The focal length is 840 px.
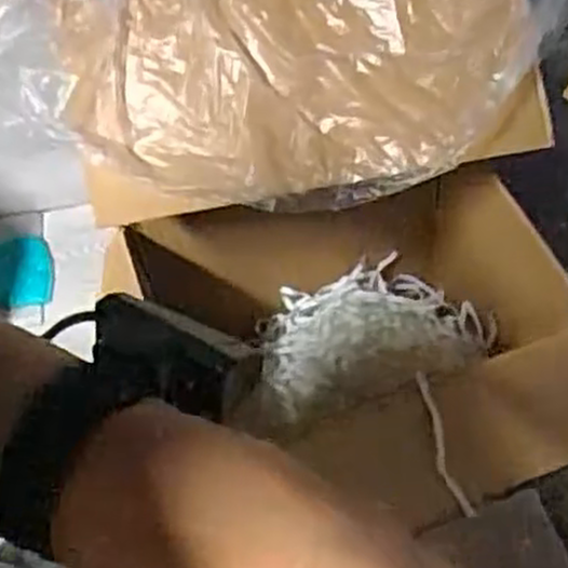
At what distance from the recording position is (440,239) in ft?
3.068

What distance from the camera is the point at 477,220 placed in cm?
89.8

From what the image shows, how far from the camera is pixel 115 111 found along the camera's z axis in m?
0.670

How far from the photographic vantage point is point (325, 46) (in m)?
0.674

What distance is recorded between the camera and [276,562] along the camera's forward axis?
27.6 cm

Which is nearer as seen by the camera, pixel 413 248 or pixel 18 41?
pixel 18 41

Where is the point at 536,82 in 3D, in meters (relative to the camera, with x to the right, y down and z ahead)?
(0.205, -0.164, 0.665)

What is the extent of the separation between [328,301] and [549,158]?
0.288 m

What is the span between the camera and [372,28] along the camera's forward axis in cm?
67.3

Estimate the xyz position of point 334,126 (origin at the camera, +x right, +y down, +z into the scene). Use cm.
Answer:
(4.1, -12.7, 67.4)

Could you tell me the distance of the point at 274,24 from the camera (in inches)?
26.72

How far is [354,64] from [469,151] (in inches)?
4.67

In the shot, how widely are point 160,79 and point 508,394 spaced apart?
38.3 cm

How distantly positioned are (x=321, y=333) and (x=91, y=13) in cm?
39.6

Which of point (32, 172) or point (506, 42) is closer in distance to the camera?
point (506, 42)

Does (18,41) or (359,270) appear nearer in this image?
(18,41)

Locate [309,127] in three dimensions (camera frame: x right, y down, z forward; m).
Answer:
(0.021, -0.125, 0.670)

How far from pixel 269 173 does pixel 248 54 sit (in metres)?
0.102

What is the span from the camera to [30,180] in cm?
121.9

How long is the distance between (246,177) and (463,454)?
30.3 cm

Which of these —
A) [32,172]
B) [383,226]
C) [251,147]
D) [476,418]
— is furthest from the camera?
[32,172]

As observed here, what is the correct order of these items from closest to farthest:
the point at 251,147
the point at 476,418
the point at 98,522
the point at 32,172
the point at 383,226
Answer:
the point at 98,522
the point at 251,147
the point at 476,418
the point at 383,226
the point at 32,172

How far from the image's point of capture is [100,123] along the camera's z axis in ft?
2.221
